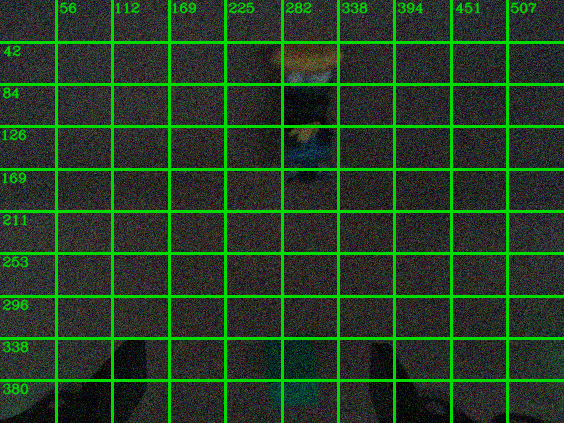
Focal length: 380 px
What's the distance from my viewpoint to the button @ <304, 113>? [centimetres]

21.9 centimetres

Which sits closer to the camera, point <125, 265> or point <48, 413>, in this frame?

point <48, 413>

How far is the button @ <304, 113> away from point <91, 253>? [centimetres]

20.8 centimetres

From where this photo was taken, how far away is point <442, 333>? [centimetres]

42.1 centimetres

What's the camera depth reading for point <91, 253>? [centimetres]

30.6 centimetres

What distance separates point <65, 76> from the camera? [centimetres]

22.4 centimetres

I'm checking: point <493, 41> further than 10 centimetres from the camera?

yes

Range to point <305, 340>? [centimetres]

39.2 centimetres

